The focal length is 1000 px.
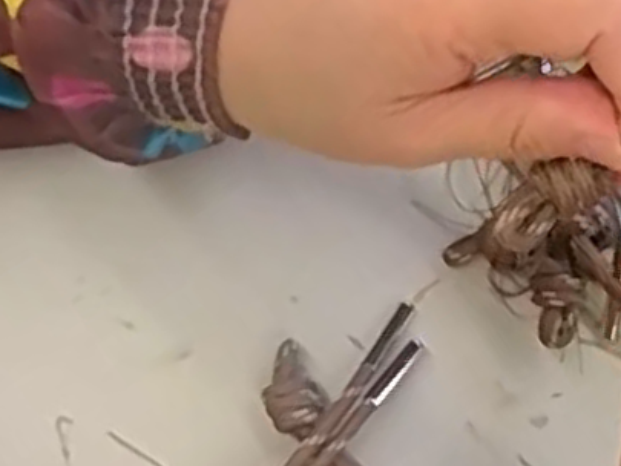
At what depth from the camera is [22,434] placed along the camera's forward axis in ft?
0.994

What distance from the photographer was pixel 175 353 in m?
0.309

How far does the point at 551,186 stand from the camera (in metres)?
0.223

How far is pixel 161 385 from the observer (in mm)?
306

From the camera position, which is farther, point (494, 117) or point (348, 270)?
point (348, 270)

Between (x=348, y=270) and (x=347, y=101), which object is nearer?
(x=347, y=101)

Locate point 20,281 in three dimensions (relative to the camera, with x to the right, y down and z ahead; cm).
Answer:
(-8.8, 1.5, 31.5)

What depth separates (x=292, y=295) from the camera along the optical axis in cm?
31.0

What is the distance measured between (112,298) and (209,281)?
0.098 feet

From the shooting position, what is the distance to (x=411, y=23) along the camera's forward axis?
20.4cm

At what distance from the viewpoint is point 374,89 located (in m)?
0.218

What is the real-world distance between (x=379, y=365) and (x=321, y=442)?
29mm

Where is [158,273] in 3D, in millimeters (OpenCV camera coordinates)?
(-46, 13, 314)

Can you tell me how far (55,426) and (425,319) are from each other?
11.5 cm

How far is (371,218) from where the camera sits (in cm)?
31.0

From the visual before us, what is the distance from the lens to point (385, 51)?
21.0 cm

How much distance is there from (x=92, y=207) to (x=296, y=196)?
64 mm

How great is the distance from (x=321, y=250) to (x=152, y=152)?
0.061 m

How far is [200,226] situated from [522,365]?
0.356 ft

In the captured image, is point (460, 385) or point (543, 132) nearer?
point (543, 132)

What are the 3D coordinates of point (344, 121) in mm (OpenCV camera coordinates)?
(8, -25, 230)
